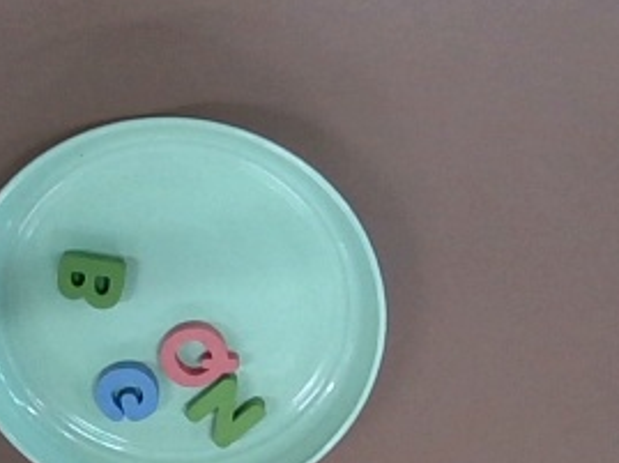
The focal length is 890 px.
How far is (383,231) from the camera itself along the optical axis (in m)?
0.429

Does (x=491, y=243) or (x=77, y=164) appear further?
(x=491, y=243)

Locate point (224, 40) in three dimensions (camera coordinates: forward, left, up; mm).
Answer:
(394, 38, 84)

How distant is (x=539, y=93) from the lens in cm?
41.4

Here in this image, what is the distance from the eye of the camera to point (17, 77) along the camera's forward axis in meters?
0.391

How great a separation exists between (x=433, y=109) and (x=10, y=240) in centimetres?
20.3

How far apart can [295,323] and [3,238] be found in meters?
0.144

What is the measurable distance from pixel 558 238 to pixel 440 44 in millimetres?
111

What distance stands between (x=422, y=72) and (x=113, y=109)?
140mm

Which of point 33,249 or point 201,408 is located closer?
point 33,249

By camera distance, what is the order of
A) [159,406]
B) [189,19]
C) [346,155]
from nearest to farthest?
[189,19], [346,155], [159,406]

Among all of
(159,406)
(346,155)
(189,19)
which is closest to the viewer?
(189,19)

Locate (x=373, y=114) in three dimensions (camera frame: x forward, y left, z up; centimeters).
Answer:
(41.1, -2.9, 5.3)

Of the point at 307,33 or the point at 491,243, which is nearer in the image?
the point at 307,33

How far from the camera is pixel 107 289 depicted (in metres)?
0.421

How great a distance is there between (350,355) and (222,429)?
2.99 inches

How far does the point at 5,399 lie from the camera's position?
16.47 inches

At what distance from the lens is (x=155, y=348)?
0.434 metres

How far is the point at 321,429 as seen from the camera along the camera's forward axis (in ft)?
1.438

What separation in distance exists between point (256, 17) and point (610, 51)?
0.523 feet

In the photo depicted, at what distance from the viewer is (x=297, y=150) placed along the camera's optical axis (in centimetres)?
41.4

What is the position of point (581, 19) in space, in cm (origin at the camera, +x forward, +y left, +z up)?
(40.5, -11.9, 9.3)

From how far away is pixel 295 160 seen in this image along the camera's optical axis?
386 mm
